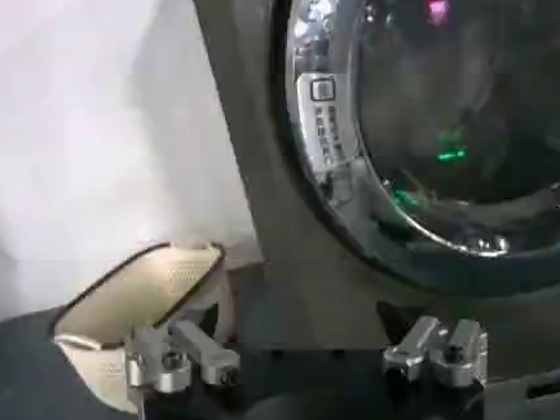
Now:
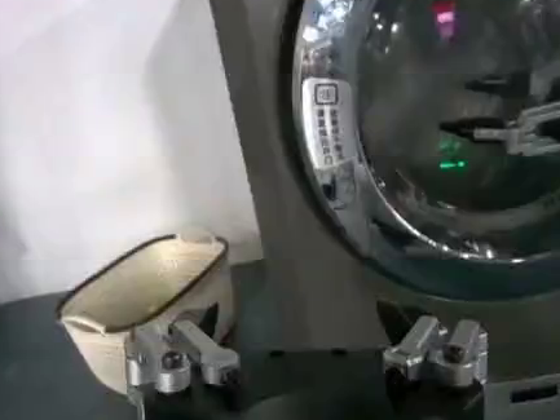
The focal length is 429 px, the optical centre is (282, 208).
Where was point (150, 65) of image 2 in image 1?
[134, 69]
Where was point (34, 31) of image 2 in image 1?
[11, 40]
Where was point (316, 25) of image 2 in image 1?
[307, 17]
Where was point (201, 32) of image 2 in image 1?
[185, 33]
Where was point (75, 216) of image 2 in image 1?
[65, 229]
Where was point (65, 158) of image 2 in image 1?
[51, 170]
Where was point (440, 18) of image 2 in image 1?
[432, 6]
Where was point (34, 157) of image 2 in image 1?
[19, 170]
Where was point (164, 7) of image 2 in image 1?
[146, 8]
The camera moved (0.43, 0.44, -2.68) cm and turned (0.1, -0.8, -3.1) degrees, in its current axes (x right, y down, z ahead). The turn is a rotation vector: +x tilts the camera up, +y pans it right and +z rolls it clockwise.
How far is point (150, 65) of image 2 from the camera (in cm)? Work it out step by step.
Same point in image 1: (134, 69)
Lens distortion: small
With the camera's turn undone = (134, 69) rotated by (-0.1, 0.8, 3.1) degrees = (148, 63)
Parallax in x = 148 - 150 = -2 px, too small to triangulate
Depth by eye ≈ 95.3 cm
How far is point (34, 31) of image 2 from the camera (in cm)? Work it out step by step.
Same point in image 1: (11, 40)
Lens distortion: small
With the camera's turn undone = (11, 40) rotated by (-0.1, 0.8, 3.1) degrees = (29, 28)
Parallax in x = 29 - 34 = -5 px, too small to triangulate
Depth by eye ≈ 91.1 cm
